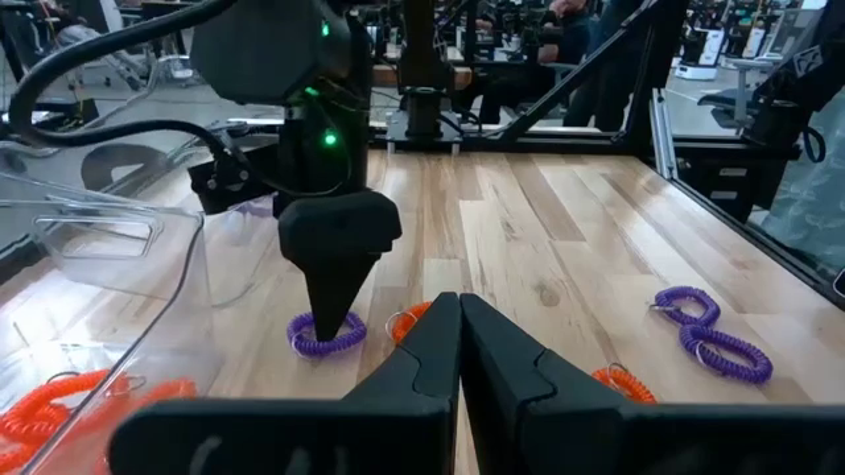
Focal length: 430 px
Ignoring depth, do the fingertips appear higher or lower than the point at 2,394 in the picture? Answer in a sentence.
The fingertips are higher in the picture.
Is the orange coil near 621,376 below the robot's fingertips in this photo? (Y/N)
Y.
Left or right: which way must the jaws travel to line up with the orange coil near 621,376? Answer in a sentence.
In the photo, the orange coil near 621,376 is found to the right of the gripper.
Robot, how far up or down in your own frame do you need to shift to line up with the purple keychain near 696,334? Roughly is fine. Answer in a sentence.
To bring the jaws onto the purple keychain near 696,334 vertically in the wrist view, the gripper should travel 119mm down.
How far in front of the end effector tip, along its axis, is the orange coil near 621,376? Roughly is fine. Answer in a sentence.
The gripper's remaining advance to be level with the orange coil near 621,376 is 131mm.
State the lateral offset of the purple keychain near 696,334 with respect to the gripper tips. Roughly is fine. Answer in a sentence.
Seen from the wrist camera, the purple keychain near 696,334 is offset from the fingertips by 193mm right.
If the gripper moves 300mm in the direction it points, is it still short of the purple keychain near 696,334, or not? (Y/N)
N
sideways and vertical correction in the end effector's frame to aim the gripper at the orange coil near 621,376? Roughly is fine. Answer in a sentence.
The sideways and vertical offset from the gripper's axis to the orange coil near 621,376 is 115mm right and 119mm down.
